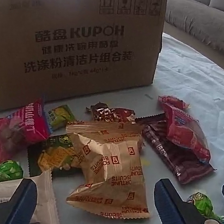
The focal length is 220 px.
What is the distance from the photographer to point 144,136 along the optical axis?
0.23 meters

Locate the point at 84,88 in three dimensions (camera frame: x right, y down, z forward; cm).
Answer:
(-3.5, -3.0, 27.4)

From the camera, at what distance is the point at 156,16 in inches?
9.78

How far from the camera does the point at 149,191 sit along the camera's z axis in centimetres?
17.8

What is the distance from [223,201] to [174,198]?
117 mm

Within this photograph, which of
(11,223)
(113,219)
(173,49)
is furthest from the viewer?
(173,49)

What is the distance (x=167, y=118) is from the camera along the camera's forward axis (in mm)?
226

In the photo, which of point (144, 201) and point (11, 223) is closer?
point (11, 223)

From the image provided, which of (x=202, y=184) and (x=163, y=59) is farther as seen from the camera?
(x=163, y=59)

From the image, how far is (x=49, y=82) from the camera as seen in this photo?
24.7 centimetres

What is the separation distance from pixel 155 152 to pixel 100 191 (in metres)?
0.09

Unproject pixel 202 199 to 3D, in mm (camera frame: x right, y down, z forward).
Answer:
(73, 67, 149)

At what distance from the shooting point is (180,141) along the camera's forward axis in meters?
0.20

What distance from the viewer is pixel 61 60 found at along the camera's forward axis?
236mm

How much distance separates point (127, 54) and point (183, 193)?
6.97 inches

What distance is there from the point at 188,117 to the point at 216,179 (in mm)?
77

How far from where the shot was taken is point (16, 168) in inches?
6.39

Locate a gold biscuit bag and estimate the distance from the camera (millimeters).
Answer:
[112,169], 147 millimeters

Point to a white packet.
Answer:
(41, 200)

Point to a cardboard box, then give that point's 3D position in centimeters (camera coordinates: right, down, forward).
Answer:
(68, 38), at (-4.6, -8.0, 22.4)

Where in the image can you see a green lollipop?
[202,204]
